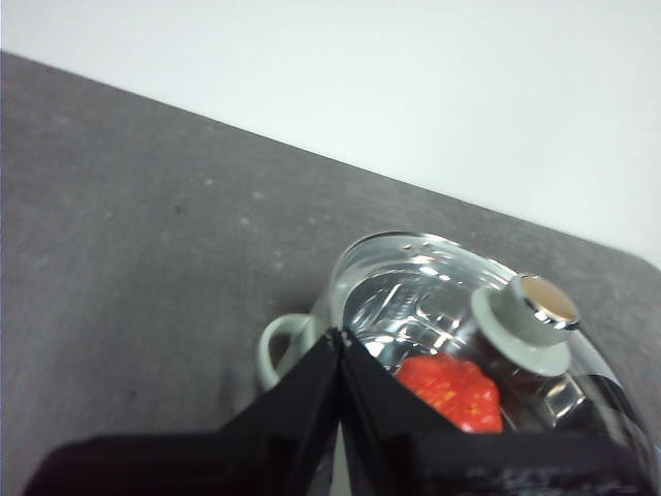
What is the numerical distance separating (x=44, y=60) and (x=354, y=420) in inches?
29.33

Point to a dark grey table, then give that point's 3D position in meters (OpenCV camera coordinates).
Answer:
[134,238], at (-0.198, -0.010, 0.457)

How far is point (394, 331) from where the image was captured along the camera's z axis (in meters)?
0.388

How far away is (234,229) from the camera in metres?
0.534

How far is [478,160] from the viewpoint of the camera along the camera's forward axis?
85.6 cm

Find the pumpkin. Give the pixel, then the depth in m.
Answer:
[453, 391], 0.312 m

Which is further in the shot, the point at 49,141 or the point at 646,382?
the point at 646,382

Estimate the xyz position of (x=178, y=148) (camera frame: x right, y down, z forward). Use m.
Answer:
(-0.212, -0.133, 0.623)

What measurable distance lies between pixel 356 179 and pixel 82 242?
45.1 centimetres

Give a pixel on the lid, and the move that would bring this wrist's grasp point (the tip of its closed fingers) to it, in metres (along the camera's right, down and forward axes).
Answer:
(413, 295), offset (0.062, 0.011, 0.253)

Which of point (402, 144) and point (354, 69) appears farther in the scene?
point (402, 144)

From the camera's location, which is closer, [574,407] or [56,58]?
[574,407]

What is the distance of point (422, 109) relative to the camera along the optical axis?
30.61 inches

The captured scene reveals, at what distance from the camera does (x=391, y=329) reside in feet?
1.270

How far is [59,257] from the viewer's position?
401 mm

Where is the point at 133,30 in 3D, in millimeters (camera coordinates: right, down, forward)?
(-278, -297, 641)

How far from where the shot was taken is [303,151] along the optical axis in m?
0.773

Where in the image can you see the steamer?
(309,336)

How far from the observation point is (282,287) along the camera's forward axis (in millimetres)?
491

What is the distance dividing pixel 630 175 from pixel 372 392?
1.033m

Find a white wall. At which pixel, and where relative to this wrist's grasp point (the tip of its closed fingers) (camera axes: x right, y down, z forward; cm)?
[413,71], offset (11.8, -30.4, 60.4)

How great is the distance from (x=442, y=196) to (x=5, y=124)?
66.6cm
